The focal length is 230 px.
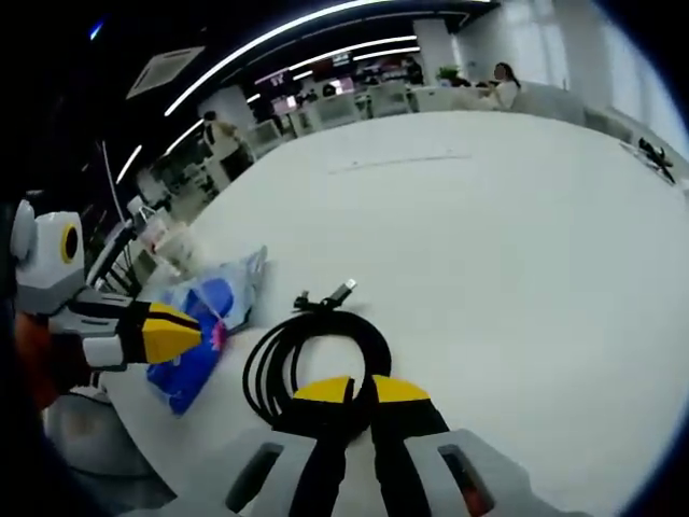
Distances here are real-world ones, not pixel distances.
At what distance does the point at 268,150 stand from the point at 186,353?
9.627ft

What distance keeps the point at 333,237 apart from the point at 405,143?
36.6 centimetres

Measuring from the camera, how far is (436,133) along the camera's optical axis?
0.508 m

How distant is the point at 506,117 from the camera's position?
572mm

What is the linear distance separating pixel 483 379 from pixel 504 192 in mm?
257

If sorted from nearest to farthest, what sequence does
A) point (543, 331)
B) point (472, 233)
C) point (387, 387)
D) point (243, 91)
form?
point (387, 387)
point (543, 331)
point (472, 233)
point (243, 91)

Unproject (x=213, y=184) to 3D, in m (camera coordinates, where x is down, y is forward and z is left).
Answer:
(-1.455, 3.204, 2.429)

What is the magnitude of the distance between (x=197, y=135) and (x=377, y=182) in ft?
14.414

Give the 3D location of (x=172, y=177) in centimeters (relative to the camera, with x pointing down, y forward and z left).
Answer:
(-173.2, 302.5, 342.5)

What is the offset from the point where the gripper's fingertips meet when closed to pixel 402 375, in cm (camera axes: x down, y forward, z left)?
(1.9, 1.8, -2.2)

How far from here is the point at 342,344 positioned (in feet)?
0.576

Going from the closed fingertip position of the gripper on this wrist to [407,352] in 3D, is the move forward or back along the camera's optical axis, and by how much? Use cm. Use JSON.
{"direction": "forward", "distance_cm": 2.8}

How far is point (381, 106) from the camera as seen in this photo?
2.418 metres

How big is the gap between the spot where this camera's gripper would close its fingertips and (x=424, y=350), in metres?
0.047

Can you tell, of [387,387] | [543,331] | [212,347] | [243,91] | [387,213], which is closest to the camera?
[387,387]

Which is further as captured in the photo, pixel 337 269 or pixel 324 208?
pixel 324 208

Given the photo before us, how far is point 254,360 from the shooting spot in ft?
0.597

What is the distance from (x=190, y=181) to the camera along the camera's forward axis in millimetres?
3164

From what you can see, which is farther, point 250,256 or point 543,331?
point 250,256

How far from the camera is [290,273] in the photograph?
25.5cm

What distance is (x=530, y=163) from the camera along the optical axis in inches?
11.81

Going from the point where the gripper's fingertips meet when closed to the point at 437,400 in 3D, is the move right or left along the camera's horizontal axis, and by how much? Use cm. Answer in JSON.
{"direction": "right", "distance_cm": 4.3}

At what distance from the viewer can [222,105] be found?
2.790 m

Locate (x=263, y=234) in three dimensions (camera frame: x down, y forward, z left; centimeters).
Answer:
(-5.6, 34.3, 14.6)

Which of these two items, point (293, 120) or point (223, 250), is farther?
point (293, 120)

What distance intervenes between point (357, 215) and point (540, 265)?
0.753 feet

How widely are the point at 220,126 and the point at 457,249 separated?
3380 mm
